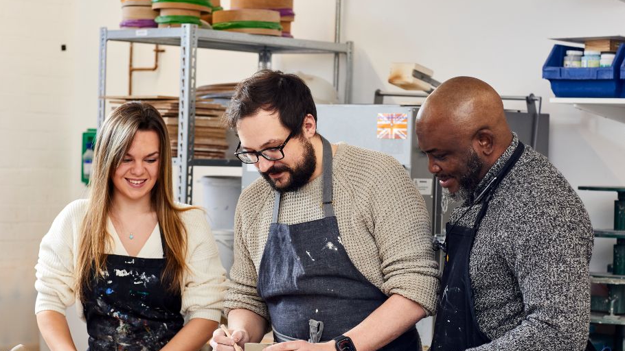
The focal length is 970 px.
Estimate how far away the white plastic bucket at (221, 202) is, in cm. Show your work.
Edge pixels: (221, 175), (221, 230)
Real span ≈ 25.6 cm
Span in the image = 230 - 175 = 55 px
Depth = focal length * real span / span in the image = 970 * 25.6 / 55 = 451.5 cm
